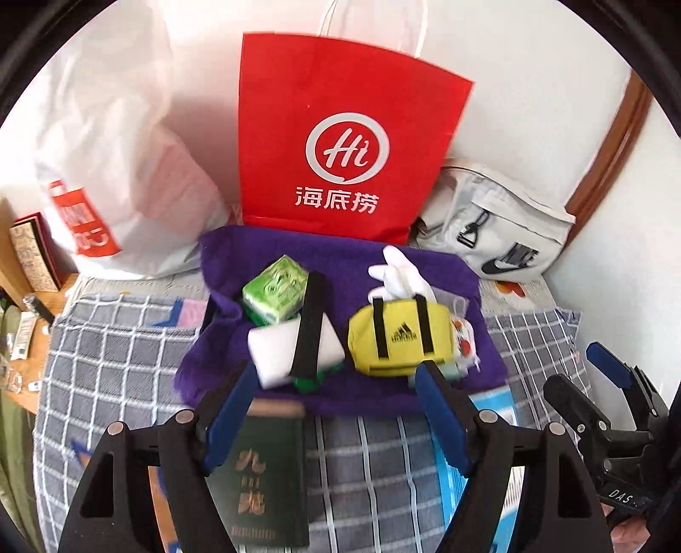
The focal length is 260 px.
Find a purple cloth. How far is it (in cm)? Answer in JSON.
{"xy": [235, 254], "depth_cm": 29.5}
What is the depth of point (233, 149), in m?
0.311
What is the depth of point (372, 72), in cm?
17.0
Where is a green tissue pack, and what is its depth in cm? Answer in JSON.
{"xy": [275, 294], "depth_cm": 26.5}
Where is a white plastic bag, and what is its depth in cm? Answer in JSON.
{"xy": [128, 200], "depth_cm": 15.8}
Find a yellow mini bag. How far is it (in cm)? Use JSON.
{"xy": [391, 337], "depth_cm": 26.8}
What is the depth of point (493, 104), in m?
0.279
